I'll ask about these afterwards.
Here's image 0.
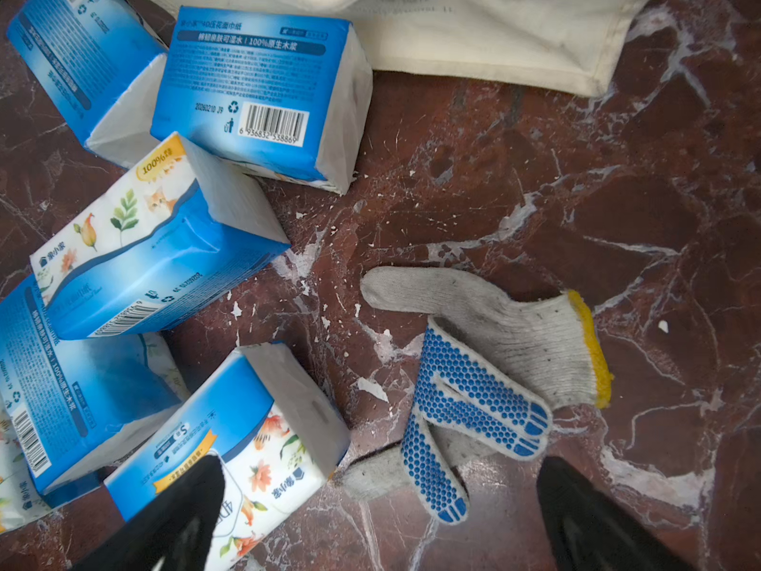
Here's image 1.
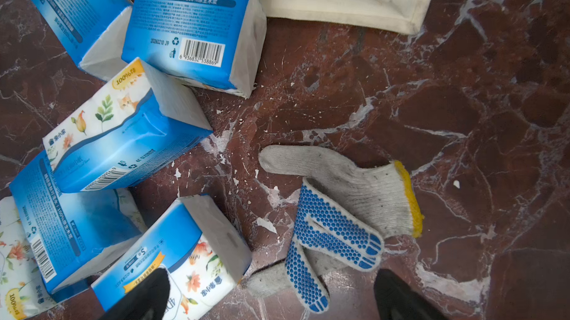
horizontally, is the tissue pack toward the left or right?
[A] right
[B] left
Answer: [B]
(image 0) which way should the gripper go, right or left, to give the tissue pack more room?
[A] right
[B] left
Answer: [A]
